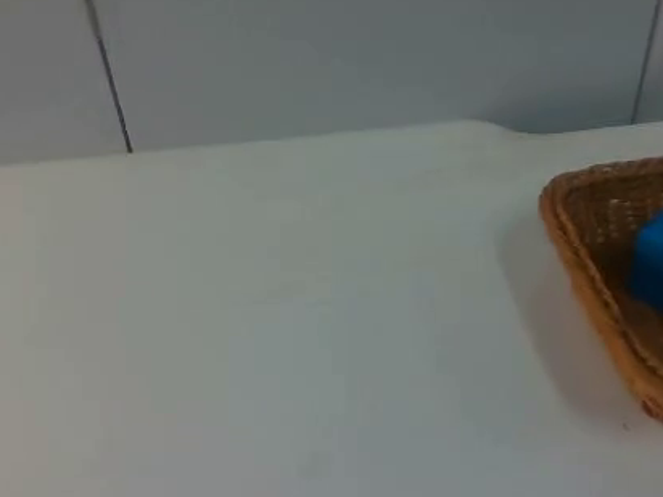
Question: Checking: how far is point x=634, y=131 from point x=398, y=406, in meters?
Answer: 0.32 m

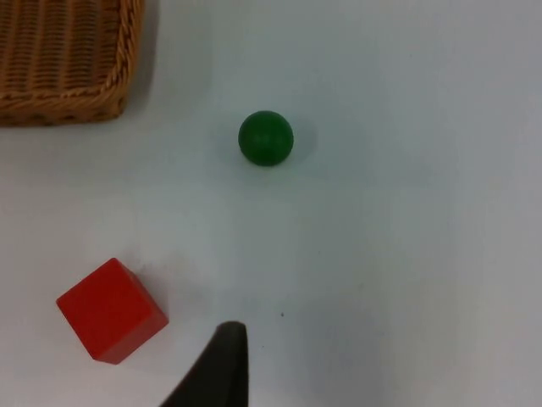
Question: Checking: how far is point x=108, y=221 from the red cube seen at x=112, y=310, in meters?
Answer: 0.10 m

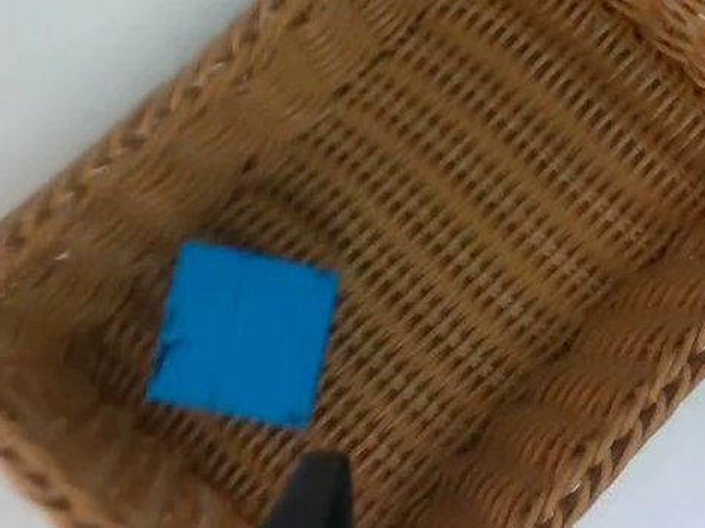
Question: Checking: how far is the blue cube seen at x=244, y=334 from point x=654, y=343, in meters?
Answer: 0.13 m

